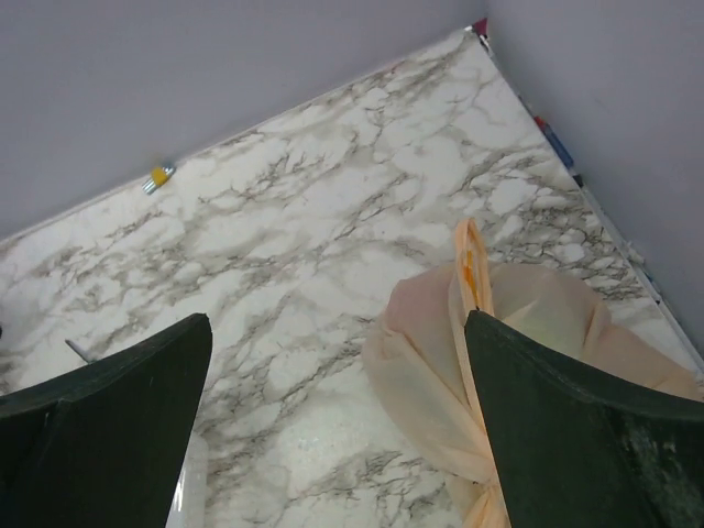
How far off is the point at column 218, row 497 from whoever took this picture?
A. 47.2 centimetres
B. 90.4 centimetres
A
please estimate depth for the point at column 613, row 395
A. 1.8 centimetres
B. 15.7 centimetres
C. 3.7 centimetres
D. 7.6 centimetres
D
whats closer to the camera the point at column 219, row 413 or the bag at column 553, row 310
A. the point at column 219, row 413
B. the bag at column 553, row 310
B
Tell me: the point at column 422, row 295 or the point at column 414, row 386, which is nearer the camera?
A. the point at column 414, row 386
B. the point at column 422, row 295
A
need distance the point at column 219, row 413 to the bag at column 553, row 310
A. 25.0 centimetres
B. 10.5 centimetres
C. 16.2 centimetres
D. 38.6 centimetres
D
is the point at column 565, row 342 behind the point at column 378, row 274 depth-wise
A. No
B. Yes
A
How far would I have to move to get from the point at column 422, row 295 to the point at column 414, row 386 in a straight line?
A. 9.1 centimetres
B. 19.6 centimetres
A
